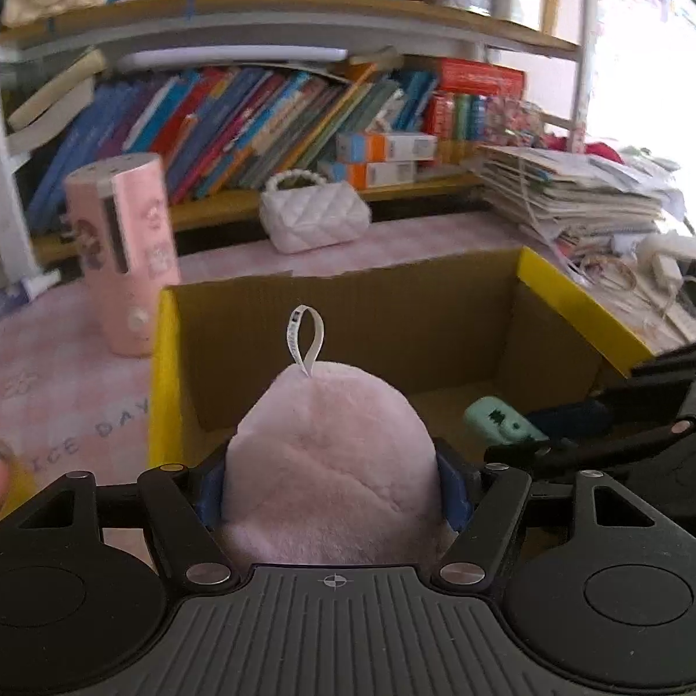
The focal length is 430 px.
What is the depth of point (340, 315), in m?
0.27
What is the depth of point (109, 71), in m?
0.43
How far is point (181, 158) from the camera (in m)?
0.52
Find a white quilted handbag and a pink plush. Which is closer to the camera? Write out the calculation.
White quilted handbag: at (327, 213), depth ≈ 50.8 cm
Pink plush: at (330, 464), depth ≈ 10.7 cm
Comparison: 10.7 < 50.8
Closer to the camera: pink plush
